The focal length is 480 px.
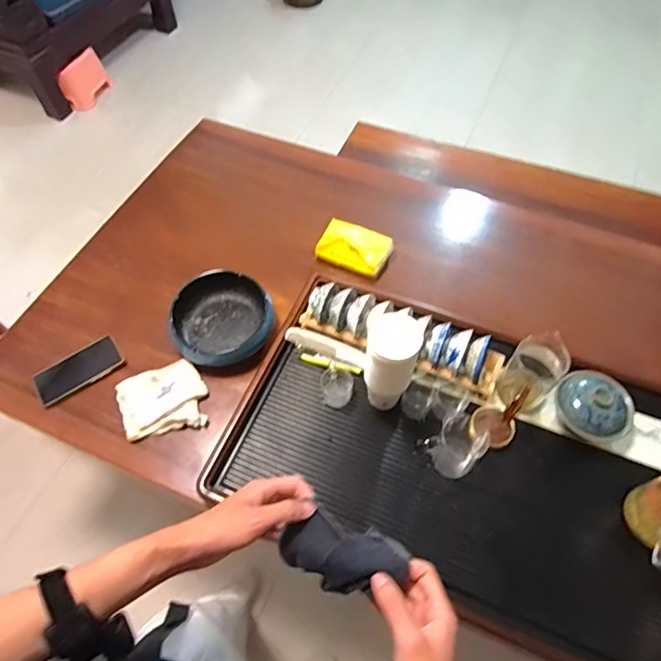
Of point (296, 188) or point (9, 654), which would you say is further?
point (296, 188)

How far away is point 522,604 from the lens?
2.436 feet

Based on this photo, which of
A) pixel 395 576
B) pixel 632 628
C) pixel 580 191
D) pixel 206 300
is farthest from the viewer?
pixel 580 191

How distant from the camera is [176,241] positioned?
1.132 metres

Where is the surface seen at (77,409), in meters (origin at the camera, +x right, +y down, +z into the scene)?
(-0.489, 0.152, 0.936)

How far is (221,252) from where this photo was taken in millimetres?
1139

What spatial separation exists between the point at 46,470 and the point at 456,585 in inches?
61.10

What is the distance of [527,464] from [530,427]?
0.209 feet

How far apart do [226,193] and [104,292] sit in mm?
370

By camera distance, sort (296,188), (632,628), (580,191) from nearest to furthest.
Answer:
(632,628), (296,188), (580,191)

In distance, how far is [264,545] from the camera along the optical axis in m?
1.471

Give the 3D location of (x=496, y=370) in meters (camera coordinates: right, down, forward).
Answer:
(0.296, 0.070, 0.861)

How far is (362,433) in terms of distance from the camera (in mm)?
868

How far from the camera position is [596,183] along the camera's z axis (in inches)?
63.87

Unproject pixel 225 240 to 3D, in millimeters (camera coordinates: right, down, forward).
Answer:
(-250, -214, 1149)

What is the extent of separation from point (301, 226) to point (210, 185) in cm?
26.3

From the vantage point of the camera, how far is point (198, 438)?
890 mm

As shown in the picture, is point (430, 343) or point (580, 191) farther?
point (580, 191)

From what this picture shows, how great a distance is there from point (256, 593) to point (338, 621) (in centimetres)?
25.2

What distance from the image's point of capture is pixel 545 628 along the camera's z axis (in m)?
0.721

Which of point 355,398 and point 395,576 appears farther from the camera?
point 355,398

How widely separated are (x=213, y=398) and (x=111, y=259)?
1.426ft

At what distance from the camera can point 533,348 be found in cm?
78.8
